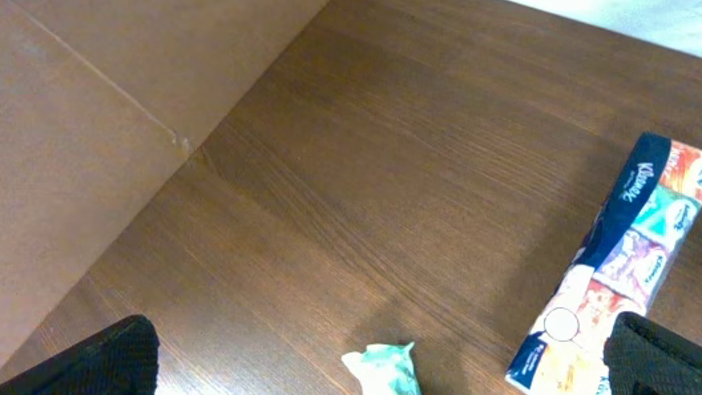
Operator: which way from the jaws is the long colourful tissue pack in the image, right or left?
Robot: right
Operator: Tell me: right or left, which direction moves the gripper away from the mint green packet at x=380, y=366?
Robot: right
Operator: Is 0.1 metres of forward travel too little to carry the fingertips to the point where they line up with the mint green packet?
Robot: yes
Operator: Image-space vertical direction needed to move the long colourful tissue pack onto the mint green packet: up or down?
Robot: down
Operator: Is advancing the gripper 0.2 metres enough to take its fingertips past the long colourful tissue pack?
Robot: no
